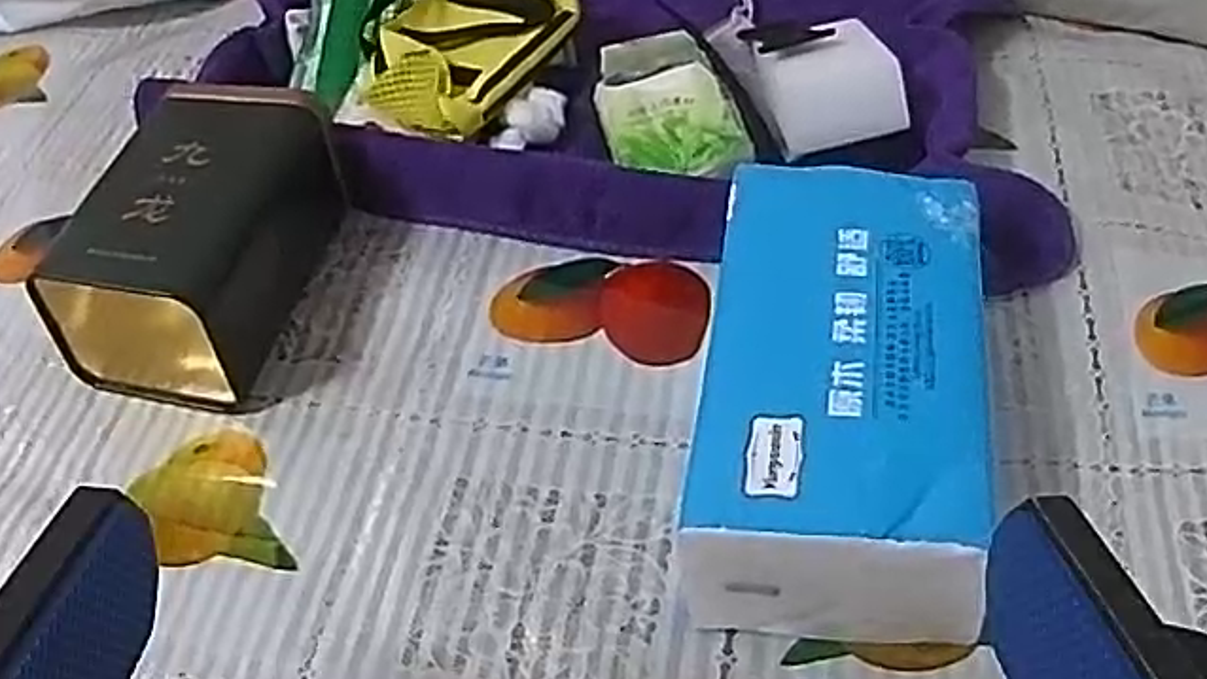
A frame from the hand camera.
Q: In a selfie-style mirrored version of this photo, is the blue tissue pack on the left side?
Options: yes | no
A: yes
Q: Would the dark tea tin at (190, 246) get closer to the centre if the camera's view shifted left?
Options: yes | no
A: yes
